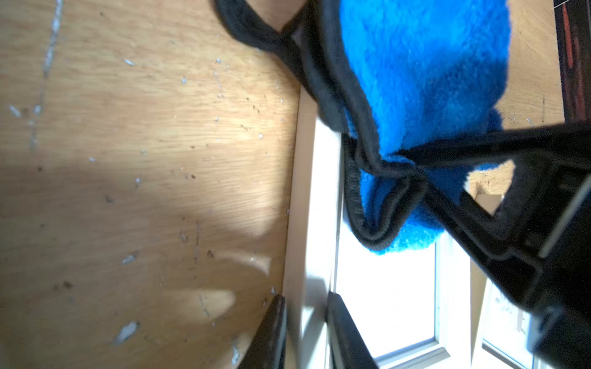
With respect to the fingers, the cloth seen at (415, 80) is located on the right.
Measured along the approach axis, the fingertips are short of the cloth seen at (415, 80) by 35 millimeters.
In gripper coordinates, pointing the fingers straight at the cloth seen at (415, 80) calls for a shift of 49 millimeters right and 86 millimeters up.
